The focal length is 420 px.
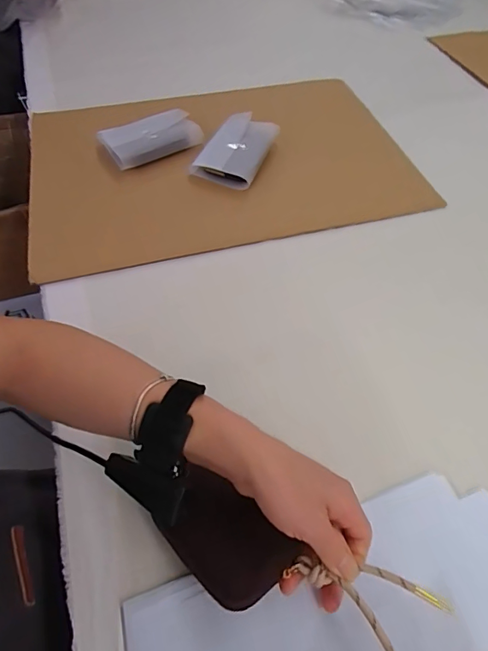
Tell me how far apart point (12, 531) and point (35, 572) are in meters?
0.043

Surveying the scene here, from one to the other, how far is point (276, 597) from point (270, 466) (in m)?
0.121

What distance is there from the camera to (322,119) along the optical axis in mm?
634

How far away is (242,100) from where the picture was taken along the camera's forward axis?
698mm

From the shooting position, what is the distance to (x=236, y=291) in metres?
0.525

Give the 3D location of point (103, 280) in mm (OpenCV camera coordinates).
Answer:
(-171, -57, 508)

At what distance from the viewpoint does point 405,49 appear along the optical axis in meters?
0.845

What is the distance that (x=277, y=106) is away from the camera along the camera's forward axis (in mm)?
679

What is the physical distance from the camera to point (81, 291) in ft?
1.635

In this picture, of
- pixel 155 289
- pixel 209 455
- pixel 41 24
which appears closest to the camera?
pixel 209 455

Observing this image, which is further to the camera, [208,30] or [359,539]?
[208,30]

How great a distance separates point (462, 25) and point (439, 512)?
3.460 feet

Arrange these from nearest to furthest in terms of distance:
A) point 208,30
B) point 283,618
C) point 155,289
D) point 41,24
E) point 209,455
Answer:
point 209,455 → point 283,618 → point 155,289 → point 41,24 → point 208,30

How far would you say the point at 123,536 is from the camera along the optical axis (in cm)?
37.6

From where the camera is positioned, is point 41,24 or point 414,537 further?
point 41,24

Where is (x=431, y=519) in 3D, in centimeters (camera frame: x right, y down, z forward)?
(16.2, 16.4, 38.7)

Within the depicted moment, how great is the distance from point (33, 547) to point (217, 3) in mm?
1129

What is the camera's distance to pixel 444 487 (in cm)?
40.0

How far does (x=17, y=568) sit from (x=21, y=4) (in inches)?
37.83

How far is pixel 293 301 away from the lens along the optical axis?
1.761ft

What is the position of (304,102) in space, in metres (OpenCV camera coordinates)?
(0.102, -0.382, 0.676)

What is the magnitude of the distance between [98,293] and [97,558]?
26.7cm

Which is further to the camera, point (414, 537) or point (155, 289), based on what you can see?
point (155, 289)
